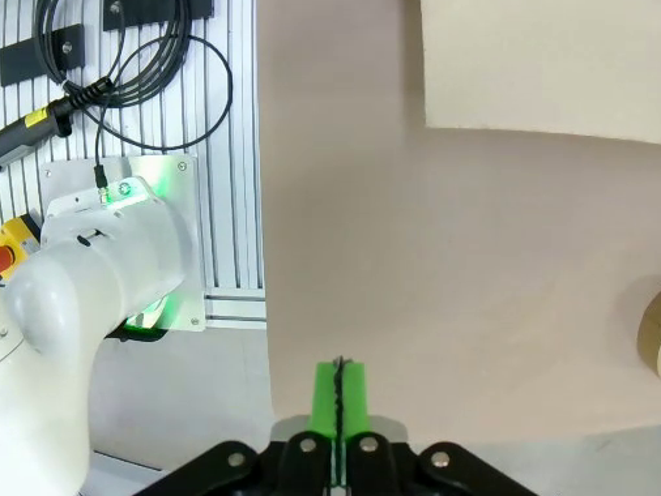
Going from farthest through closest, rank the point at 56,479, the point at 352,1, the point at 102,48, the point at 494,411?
the point at 102,48, the point at 494,411, the point at 352,1, the point at 56,479

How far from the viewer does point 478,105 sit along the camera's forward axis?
0.925 feet

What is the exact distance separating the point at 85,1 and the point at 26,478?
1.854 feet

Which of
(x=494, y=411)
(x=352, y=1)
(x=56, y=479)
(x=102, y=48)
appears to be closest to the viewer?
(x=56, y=479)

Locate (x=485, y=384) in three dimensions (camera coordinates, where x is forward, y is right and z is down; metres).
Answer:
(0.459, 0.164, 0.142)

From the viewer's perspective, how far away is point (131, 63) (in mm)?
523

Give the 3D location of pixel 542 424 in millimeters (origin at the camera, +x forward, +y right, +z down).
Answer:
(471, 245, 200)

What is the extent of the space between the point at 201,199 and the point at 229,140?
0.271 feet

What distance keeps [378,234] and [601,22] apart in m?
0.262

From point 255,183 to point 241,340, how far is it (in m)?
0.857

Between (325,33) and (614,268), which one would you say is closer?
(325,33)

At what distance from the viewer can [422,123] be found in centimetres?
39.2

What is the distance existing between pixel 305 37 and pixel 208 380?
1.220 meters

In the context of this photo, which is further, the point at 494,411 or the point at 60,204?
the point at 60,204

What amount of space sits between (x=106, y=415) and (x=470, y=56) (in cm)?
164.3

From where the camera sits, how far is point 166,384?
4.580 feet

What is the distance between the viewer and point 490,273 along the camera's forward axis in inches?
16.75

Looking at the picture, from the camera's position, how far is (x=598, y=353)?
442 mm

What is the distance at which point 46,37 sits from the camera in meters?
0.493

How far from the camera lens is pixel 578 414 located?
1.526 feet

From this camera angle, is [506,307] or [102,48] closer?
[506,307]

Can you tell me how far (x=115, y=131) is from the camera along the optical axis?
54.9 cm

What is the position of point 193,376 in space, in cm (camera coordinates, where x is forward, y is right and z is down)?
(137.9, -42.5, 40.2)
